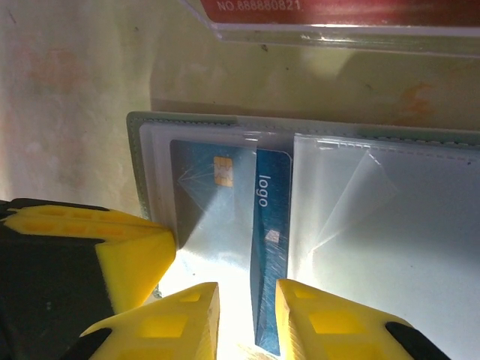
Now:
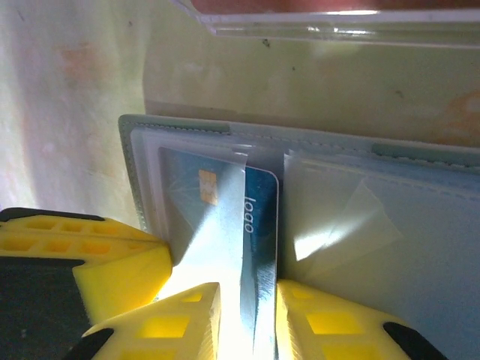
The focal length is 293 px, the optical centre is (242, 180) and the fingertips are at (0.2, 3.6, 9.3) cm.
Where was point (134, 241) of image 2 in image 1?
[142, 227]
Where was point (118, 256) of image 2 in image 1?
[131, 237]
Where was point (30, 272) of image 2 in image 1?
[57, 247]
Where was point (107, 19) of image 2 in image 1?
[112, 24]
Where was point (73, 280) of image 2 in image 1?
[95, 256]
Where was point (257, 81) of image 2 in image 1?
[256, 79]
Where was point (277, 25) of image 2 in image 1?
[275, 34]
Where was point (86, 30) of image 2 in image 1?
[87, 33]
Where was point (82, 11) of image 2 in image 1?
[85, 16]
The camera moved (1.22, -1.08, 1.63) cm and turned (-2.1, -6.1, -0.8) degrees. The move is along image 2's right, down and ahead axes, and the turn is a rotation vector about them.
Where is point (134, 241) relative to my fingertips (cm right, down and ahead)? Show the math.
In image 1: (142, 227)
Lens distortion: small
Corrected for the turn = (142, 227) rotated by (2.1, 6.1, 0.8) degrees = (176, 214)
Parallax in x = 176 - 134 = 42 px
Pixels from centre = 176 - 242 = -66 px
Depth = (focal length · move right - pixels from centre · move ahead) / parallax = (293 · 1.22 - (-66) · 1.63) / 42 = (357.46 - (-107.58)) / 42 = 465.04 / 42 = 11.1 cm
Right of the camera = (x - centre x) · depth / focal length = (134 - 242) · 11.1 / 293 = -4.1 cm
Down from the camera = (y - centre y) · depth / focal length = (241 - 180) · 11.1 / 293 = 2.3 cm
From the fingertips = (right, down, depth) - fingertips = (-4.1, 2.3, 11.1) - (0.2, 3.6, 9.3) = (-4.3, -1.3, 1.8) cm
Would the fingertips close on that exact spot? no
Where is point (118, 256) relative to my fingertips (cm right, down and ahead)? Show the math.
In image 1: (131, 237)
Lens distortion: small
Corrected for the turn = (131, 237) rotated by (2.1, 6.1, 0.8) degrees = (165, 223)
Parallax in x = 165 - 118 = 47 px
Pixels from centre = 165 - 242 = -77 px
Depth = (focal length · move right - pixels from centre · move ahead) / parallax = (293 · 1.22 - (-77) · 1.63) / 47 = (357.46 - (-125.51)) / 47 = 482.97 / 47 = 10.3 cm
Right of the camera = (x - centre x) · depth / focal length = (118 - 242) · 10.3 / 293 = -4.4 cm
Down from the camera = (y - centre y) · depth / focal length = (256 - 180) · 10.3 / 293 = 2.7 cm
From the fingertips = (right, down, depth) - fingertips = (-4.4, 2.7, 10.3) - (0.2, 3.6, 9.3) = (-4.6, -0.9, 1.0) cm
Would the fingertips close on that exact spot? maybe
